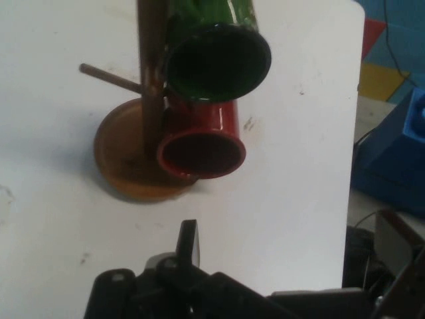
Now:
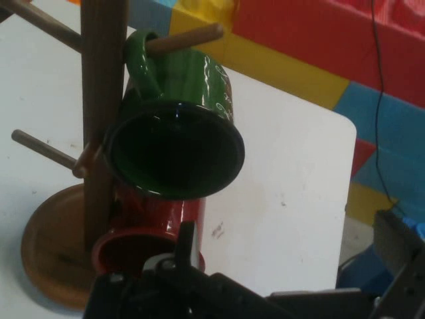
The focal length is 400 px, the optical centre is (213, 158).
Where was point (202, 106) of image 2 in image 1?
[234, 23]
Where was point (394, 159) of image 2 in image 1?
[404, 33]
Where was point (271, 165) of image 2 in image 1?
[288, 59]
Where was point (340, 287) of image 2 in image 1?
[357, 161]
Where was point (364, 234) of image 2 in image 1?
[377, 110]
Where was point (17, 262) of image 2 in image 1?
[92, 169]
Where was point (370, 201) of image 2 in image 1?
[382, 78]
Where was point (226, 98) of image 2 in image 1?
[251, 11]
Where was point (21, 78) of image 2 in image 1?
[47, 9]
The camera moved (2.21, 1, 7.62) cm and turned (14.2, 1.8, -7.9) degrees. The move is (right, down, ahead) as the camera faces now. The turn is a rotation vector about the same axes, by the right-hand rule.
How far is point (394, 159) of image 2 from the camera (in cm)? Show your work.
Match in image 1: (404, 33)
Lens distortion: small
With the camera's turn undone = (404, 33) rotated by (-14.2, -1.8, 7.9) degrees = (390, 161)
Disparity in x = 390 - 394 = -4 px, too small to triangulate
Depth ≈ 102.7 cm
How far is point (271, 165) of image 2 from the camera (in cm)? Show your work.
Match in image 1: (288, 59)
Lens distortion: small
With the camera's turn undone = (288, 59) rotated by (-14.2, -1.8, 7.9) degrees = (279, 170)
Disparity in x = 279 - 271 = 8 px, too small to triangulate
Depth ≈ 58.5 cm
